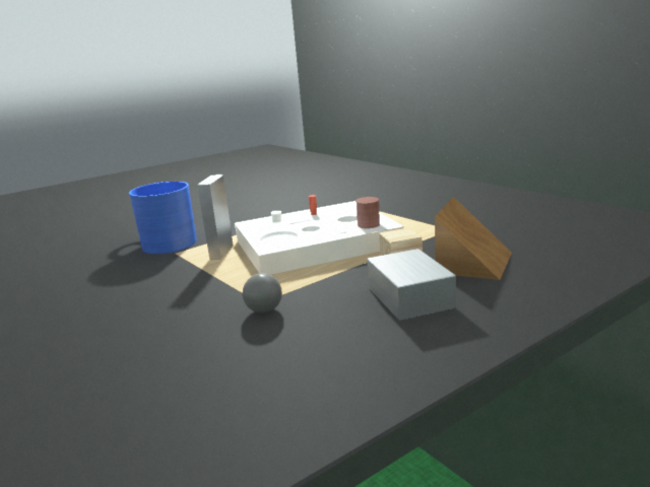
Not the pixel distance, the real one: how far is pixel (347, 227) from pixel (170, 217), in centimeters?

23.9

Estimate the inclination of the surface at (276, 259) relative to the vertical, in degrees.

0

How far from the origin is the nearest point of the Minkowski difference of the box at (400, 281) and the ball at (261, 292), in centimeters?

9.4

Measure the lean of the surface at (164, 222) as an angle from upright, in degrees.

1

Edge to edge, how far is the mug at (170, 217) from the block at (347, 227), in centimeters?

6.1

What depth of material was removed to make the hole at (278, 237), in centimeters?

0.4

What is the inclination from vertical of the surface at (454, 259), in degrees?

0

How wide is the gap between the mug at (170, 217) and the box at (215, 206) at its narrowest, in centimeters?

4.6

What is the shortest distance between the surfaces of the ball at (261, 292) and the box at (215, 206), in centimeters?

15.4

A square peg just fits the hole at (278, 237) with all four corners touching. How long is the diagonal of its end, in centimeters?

4.8

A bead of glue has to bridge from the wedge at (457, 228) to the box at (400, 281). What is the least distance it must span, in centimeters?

2.3

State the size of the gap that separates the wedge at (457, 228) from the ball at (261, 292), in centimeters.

17.5

